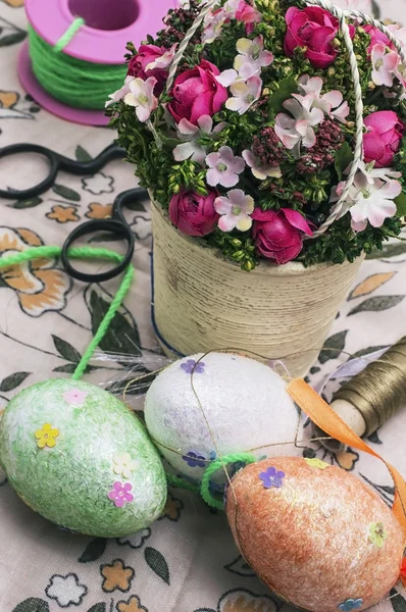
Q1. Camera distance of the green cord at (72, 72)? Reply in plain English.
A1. It's roughly 48.1 centimetres from the lens.

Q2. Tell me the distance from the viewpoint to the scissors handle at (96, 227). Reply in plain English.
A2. Roughly 45.8 centimetres.

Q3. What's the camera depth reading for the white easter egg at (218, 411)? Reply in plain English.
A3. It's 35.6 centimetres away.

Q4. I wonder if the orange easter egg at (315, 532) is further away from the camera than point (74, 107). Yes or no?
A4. No.

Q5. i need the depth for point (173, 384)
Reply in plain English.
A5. Roughly 36.3 centimetres from the viewpoint.

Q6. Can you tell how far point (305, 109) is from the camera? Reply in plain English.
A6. Estimated at 33.0 centimetres.

